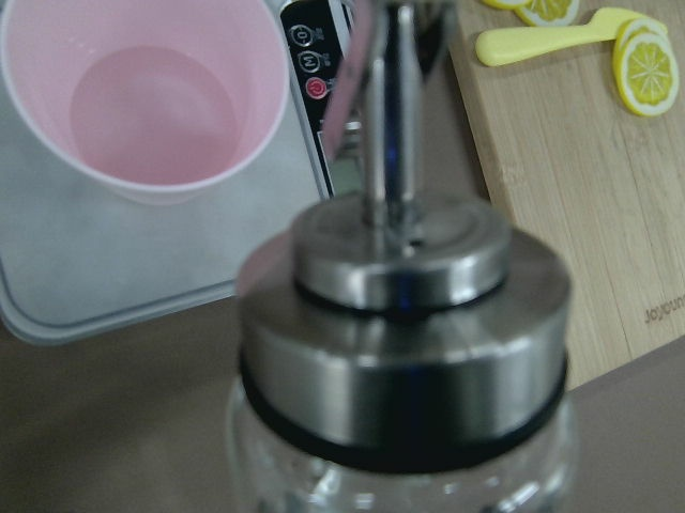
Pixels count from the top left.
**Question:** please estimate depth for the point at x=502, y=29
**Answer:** 30.4 cm

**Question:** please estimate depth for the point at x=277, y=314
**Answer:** 16.5 cm

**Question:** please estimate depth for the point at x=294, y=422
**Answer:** 15.7 cm

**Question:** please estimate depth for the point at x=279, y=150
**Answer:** 23.7 cm

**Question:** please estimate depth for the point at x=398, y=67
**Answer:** 12.7 cm

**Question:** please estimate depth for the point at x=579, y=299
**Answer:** 32.2 cm

